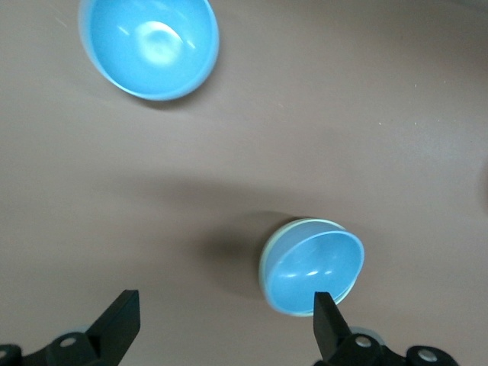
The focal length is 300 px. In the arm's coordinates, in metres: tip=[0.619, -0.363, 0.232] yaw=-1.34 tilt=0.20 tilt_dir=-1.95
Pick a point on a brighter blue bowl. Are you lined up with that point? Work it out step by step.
Brighter blue bowl: pixel (149, 46)
Where the gripper would land: (208, 197)
Error right in the image ~ -0.063 m
Error up in the image ~ 0.187 m
Image right, in the arm's axes = (cos(yaw), sin(yaw)) = (cos(-1.34), sin(-1.34)) = (0.229, -0.973)
Image up, in the arm's axes = (-sin(yaw), cos(yaw)) = (0.973, 0.229)
Move = error right * image right + error up * image up = -0.063 * (0.229, -0.973) + 0.187 * (0.973, 0.229) = (0.168, 0.104) m
Target = tip + move = (0.619, -0.363) + (0.168, 0.104) = (0.787, -0.259) m
Length of the move = sqrt(0.168**2 + 0.104**2) = 0.198 m
Lined up (within 0.02 m)? 0.198 >= 0.02, so no
